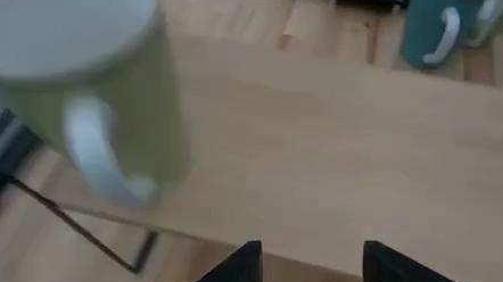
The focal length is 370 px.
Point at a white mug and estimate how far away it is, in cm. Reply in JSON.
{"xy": [68, 46], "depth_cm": 17.1}
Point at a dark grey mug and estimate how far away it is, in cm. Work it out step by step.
Pixel: (443, 9)
Edges: (407, 20), (469, 31)
Span in pixels = sqrt((469 - 407)^2 + (31 - 20)^2) = 63 px
True span: about 8.1 cm
Depth = focal length * true span / span in pixels = 370 * 8.1 / 63 = 47.6 cm
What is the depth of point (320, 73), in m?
0.327
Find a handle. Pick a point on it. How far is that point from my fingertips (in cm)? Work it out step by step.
Where the fingertips would meet: at (319, 261), depth: about 11.0 cm
Handle: at (89, 113), depth: about 16.5 cm
Ahead = object depth - fingertip depth = 16.5 - 11.0 = 5.5 cm
Right of the fingertips: about -9.8 cm
Down from the fingertips: about -5.7 cm
Distance = sqrt(ahead^2 + right^2 + down^2) = sqrt(5.5^2 + (-9.8)^2 + (-5.7)^2) = 12.6 cm
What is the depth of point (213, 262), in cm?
38.8
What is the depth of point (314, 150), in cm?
28.5
